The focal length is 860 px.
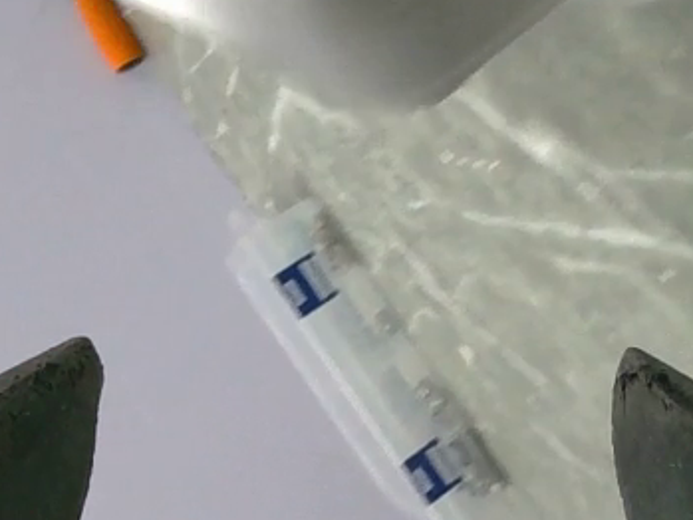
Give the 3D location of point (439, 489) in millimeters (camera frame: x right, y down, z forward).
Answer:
(49, 120, 446)

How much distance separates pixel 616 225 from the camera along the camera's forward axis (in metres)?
0.216

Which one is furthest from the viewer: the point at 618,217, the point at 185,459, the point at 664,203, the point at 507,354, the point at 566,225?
the point at 185,459

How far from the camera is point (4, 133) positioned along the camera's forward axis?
2.046 ft

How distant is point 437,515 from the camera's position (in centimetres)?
45.6

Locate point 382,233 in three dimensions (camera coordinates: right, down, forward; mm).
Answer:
(17, -12, 398)

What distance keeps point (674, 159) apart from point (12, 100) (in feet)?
1.809

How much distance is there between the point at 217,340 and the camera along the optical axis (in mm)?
640

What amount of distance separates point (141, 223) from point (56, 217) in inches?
2.33

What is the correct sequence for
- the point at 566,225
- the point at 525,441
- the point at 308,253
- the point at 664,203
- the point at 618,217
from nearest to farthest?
the point at 664,203
the point at 618,217
the point at 566,225
the point at 525,441
the point at 308,253

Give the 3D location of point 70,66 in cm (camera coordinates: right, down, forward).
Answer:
(-20.1, -14.2, 63.9)

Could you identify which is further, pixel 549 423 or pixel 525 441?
pixel 525 441

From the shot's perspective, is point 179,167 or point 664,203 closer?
point 664,203

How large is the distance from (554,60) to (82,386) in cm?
12.7

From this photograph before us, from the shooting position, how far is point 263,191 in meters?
0.579

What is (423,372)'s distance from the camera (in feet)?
1.517

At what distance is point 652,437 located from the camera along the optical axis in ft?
0.406

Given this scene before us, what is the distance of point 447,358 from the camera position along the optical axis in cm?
42.9

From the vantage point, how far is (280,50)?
8.5 centimetres

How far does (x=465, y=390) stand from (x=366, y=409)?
55 mm

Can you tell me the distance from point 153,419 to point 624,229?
47.4 cm

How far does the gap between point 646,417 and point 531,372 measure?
0.210 meters

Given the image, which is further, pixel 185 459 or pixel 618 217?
pixel 185 459
